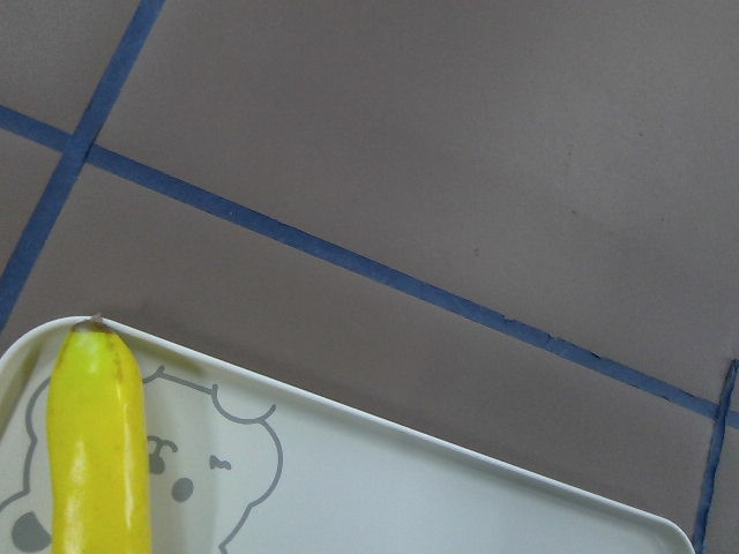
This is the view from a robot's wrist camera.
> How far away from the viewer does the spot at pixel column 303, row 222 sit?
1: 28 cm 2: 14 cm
1
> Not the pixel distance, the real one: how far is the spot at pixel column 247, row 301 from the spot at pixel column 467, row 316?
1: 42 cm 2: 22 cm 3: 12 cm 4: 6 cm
3
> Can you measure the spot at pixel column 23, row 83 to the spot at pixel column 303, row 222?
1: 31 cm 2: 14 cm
2
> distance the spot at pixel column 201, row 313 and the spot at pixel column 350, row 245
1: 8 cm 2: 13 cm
1
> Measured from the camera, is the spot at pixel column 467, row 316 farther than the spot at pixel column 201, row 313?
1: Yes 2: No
1
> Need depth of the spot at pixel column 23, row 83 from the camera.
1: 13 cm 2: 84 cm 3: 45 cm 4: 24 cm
4
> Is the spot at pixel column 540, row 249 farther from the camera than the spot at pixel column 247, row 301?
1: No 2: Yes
2
